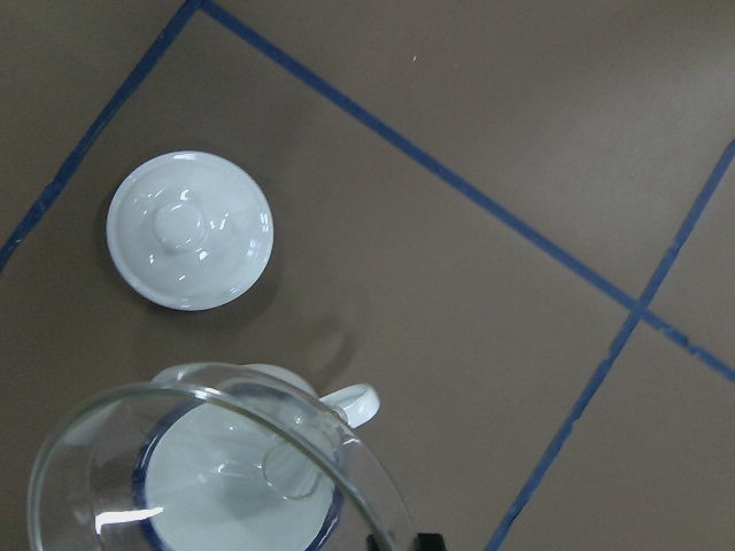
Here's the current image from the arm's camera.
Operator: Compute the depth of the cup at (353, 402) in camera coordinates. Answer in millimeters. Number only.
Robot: 317
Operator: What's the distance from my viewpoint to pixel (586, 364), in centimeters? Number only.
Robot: 40.3
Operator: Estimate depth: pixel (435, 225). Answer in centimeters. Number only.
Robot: 38.9
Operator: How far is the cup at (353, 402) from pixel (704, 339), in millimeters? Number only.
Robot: 289
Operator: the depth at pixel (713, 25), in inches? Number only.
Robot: 16.5
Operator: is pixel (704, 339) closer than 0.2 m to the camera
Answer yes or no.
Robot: No
